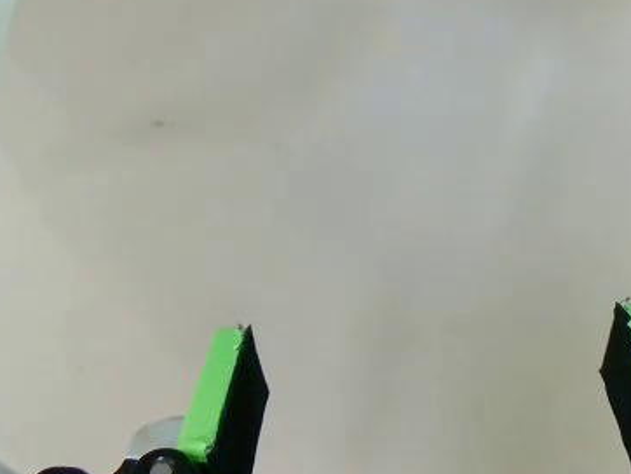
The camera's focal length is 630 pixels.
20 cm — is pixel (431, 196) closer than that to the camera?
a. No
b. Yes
a

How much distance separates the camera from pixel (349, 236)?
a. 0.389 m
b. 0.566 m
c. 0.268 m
a

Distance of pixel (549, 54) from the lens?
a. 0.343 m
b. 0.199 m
a

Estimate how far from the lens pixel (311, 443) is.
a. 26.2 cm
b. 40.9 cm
b

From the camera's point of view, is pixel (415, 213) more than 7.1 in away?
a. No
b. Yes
b

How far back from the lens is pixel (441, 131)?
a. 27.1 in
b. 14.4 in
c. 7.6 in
b

